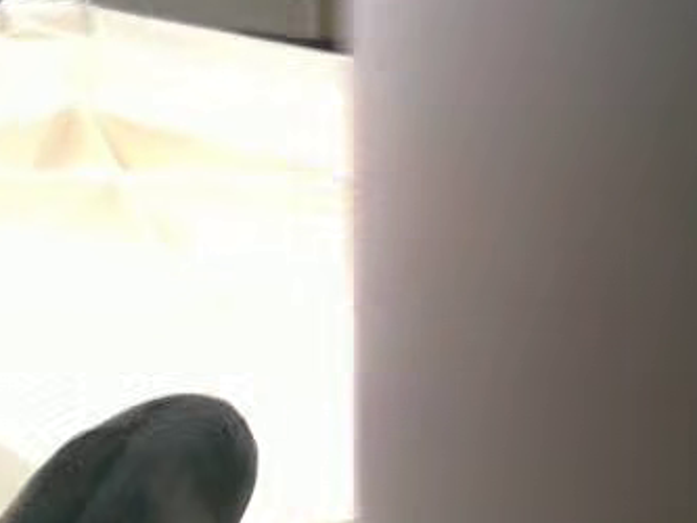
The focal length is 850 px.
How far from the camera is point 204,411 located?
0.293 feet

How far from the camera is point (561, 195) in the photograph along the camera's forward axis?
0.128 feet

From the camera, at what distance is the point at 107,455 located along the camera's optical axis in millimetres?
76

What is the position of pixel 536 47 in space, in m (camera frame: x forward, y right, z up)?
(0.038, 0.008, 0.009)

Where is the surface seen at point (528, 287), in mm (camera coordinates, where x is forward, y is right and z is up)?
(42, 9, -1)

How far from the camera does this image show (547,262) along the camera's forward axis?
4.1cm

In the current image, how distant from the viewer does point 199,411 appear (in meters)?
0.09

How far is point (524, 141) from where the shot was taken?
0.130ft

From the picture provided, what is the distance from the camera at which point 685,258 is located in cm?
3.7

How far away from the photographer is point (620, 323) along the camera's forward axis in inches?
1.56

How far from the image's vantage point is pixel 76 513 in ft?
0.22

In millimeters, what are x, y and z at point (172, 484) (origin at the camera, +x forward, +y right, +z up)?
(75, -16, -20)
